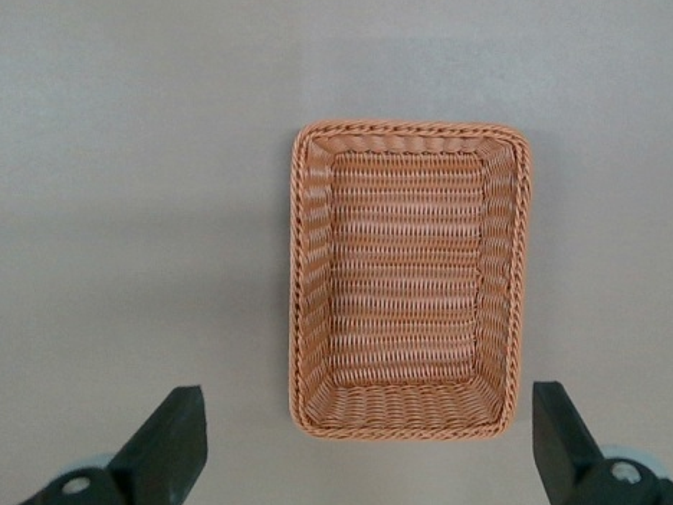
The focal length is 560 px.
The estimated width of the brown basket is 24.0 centimetres.
